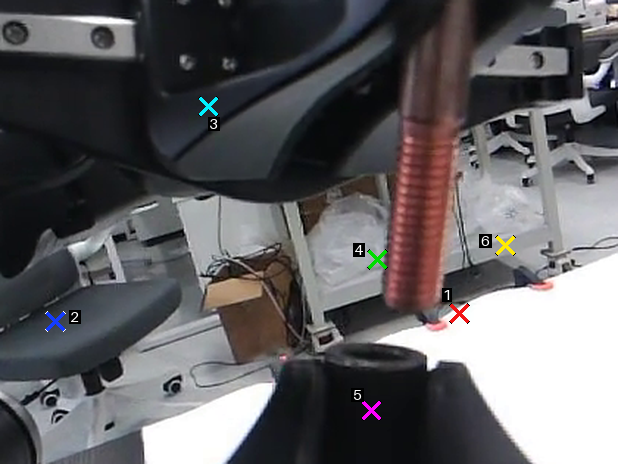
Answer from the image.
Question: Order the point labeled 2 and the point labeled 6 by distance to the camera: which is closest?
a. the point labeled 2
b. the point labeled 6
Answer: a

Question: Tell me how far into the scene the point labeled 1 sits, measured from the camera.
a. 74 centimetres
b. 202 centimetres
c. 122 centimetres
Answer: a

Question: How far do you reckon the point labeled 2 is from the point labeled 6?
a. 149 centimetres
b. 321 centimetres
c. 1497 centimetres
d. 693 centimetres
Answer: a

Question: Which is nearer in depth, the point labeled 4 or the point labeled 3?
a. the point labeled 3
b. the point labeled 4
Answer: a

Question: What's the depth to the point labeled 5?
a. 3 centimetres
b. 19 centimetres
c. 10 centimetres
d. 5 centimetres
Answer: c

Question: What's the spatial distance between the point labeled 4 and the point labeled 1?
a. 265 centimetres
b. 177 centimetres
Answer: b

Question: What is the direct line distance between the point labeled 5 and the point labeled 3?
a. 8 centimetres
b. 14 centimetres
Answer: a

